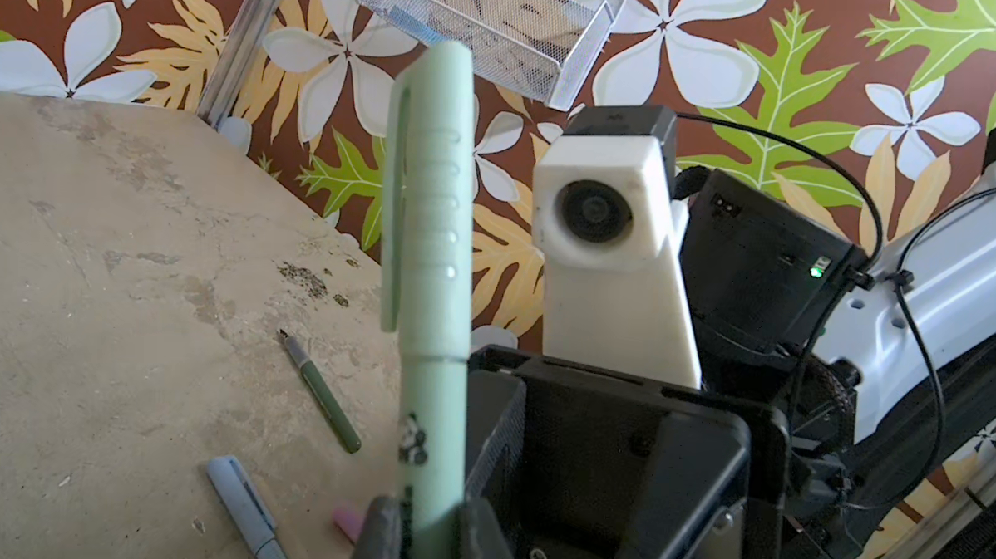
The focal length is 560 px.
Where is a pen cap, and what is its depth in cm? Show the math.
Pixel: (426, 252)
Endpoints: (422, 356), (434, 44)
Size in the image = sqrt((434 - 422)^2 + (356 - 44)^2) = 312 px
True size: about 5.5 cm
Depth = focal length * true size / size in the image = 560 * 5.5 / 312 = 9.9 cm
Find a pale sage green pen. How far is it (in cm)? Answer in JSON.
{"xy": [426, 187], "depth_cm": 10.2}
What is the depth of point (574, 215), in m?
0.168
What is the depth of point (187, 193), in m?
0.598
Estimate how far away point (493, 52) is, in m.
0.608
